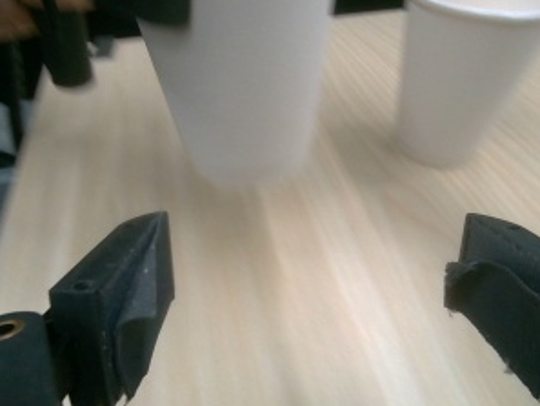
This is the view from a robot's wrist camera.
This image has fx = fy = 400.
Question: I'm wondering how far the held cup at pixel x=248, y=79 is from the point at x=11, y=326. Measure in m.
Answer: approximately 0.103 meters

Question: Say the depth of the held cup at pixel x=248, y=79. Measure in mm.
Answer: approximately 137 millimeters

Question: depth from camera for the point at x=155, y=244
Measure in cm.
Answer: approximately 8.6 centimeters

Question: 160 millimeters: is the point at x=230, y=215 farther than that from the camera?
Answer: yep

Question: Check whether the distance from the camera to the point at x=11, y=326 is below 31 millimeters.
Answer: nope

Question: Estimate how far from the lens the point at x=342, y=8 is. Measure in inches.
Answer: approximately 18.2 inches

